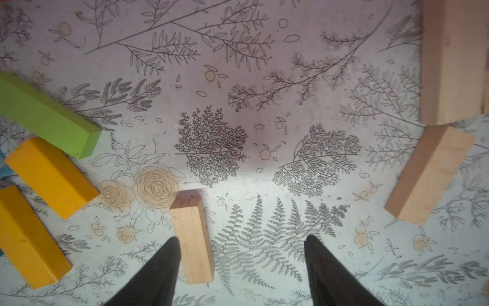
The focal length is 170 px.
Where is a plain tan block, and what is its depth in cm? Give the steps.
Location: (187, 213)
Opposite edges: (184, 199), (201, 283)
Span in the image = sqrt((201 - 184)^2 + (283 - 199)^2) = 86 px
Physical span ≈ 7.9 cm
Depth = focal length * physical span / span in the image = 170 * 7.9 / 86 = 15.6 cm
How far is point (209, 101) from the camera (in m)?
0.137
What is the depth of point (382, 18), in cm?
12.3
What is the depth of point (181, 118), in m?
0.140
